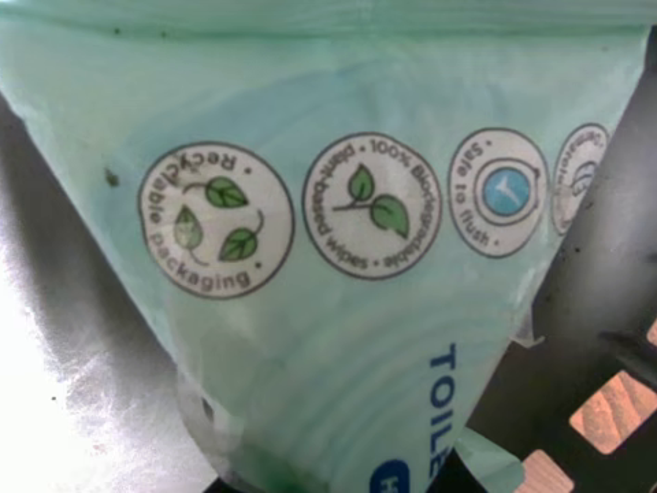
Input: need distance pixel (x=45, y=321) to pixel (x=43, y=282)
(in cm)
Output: Looks like 0.7 cm.
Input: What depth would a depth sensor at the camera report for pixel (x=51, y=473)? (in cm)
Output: Approximately 9.0 cm.
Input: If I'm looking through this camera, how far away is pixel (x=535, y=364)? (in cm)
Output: It's about 11.8 cm away.
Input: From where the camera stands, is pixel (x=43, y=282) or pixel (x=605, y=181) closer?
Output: Pixel (x=43, y=282), it seems.
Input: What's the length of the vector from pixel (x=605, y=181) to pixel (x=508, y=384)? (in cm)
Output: approx 5.7 cm
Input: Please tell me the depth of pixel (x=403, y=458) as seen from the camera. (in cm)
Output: 6.3 cm or so.
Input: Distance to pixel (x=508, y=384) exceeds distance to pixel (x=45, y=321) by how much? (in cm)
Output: Pixel (x=508, y=384) is farther by 3.9 cm.
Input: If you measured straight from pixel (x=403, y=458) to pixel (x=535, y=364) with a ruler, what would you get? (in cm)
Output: Looks like 7.2 cm.
